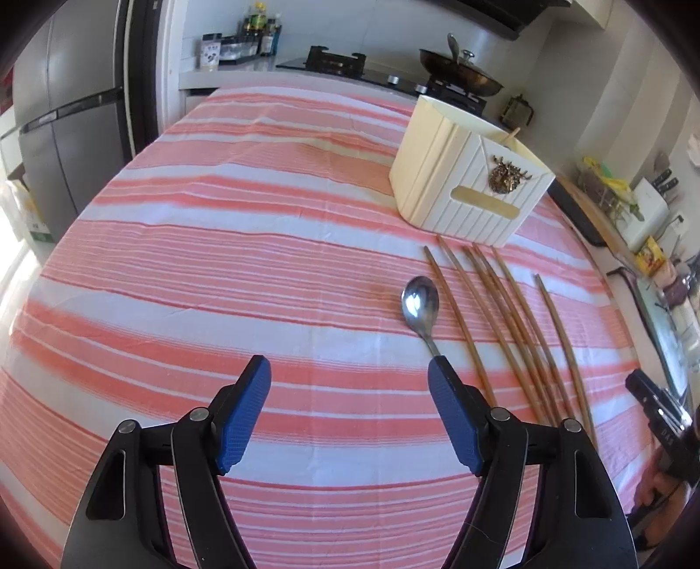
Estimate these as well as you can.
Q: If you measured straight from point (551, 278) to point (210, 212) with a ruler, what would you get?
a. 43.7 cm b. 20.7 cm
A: a.
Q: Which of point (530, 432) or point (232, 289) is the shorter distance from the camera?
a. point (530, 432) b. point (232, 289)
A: a.
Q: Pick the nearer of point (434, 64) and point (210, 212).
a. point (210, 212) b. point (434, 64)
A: a.
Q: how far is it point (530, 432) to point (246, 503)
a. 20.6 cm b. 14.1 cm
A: b.
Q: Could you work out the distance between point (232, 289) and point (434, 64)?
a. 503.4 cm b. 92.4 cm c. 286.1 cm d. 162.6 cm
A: b.
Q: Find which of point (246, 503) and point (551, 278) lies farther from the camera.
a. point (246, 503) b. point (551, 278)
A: b.
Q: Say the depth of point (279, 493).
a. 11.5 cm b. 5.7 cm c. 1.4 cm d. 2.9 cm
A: a.
